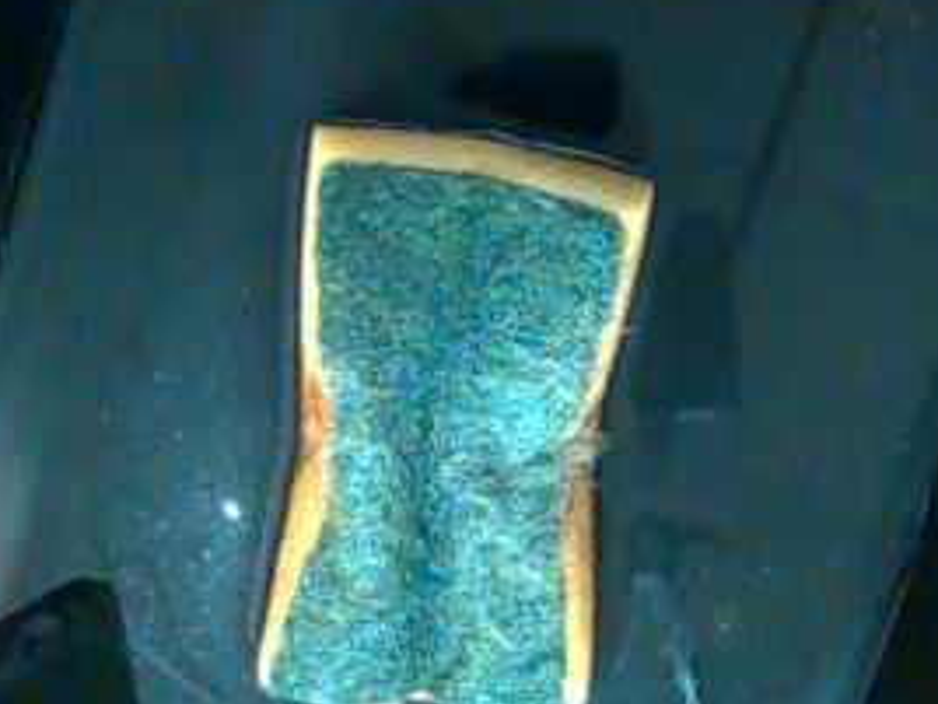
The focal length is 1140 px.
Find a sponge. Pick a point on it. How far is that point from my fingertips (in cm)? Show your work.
Where the fingertips would meet: pixel (601, 649), depth ≈ 9.5 cm
Sponge: pixel (453, 429), depth ≈ 17.5 cm
Ahead = object depth - fingertip depth = 17.5 - 9.5 = 8.0 cm
Right of the fingertips ≈ -2.4 cm
Down from the fingertips ≈ -0.6 cm
Distance = sqrt(ahead^2 + right^2 + down^2) = sqrt(8.0^2 + (-2.4)^2 + (-0.6)^2) = 8.4 cm
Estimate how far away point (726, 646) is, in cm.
21.2
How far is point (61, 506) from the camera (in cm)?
20.0
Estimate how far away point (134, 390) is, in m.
0.198
